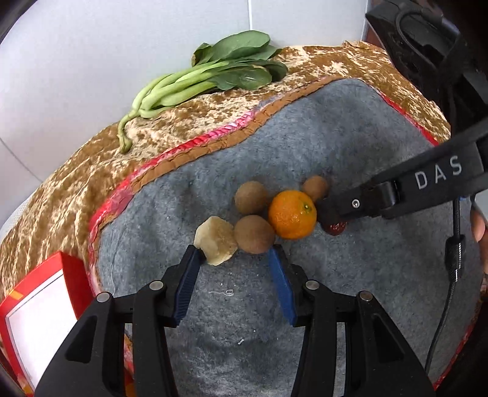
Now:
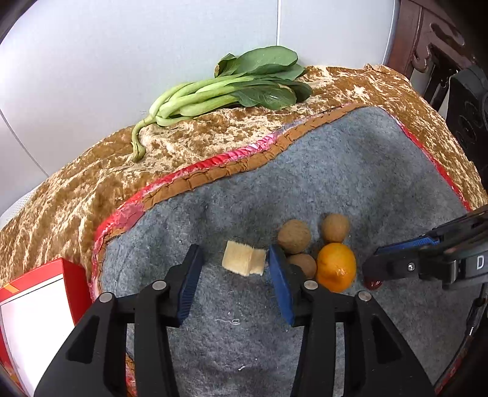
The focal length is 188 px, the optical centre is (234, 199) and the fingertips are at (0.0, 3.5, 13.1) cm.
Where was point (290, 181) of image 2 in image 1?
[269, 153]
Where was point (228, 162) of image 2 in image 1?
[209, 141]
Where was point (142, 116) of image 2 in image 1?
[126, 111]
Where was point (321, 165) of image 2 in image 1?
[299, 136]
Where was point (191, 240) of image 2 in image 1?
[178, 214]
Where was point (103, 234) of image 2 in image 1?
[97, 223]
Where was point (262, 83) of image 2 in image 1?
[237, 65]
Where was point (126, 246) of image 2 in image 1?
[118, 229]
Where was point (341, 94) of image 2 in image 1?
[318, 70]
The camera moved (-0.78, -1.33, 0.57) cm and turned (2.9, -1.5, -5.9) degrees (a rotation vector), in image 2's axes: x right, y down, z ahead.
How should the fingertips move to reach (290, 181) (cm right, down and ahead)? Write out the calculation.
Same point in image 1: (269, 153)
Lens distortion: too large to triangulate
Depth ≈ 14.2 cm
Right of the camera = (x - centre x) · depth / focal length = (290 - 234) · 14.2 / 188 = 4.2 cm
Down from the camera = (y - centre y) · depth / focal length = (181 - 199) · 14.2 / 188 = -1.4 cm
Offset = (right, down, depth) - fingertips = (4.2, -1.4, 14.2) - (0.0, 3.5, 13.1) = (4.2, -4.9, 1.1) cm
Would closing now pinch that exact spot? no
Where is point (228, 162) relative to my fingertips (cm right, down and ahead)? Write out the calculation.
Same point in image 1: (209, 141)
Lens distortion: too large to triangulate
Depth ≈ 15.3 cm
Right of the camera = (x - centre x) · depth / focal length = (228 - 234) · 15.3 / 188 = -0.5 cm
Down from the camera = (y - centre y) · depth / focal length = (162 - 199) · 15.3 / 188 = -3.0 cm
Offset = (right, down, depth) - fingertips = (-0.5, -3.0, 15.3) - (0.0, 3.5, 13.1) = (-0.5, -6.5, 2.2) cm
Would closing now pinch that exact spot? no
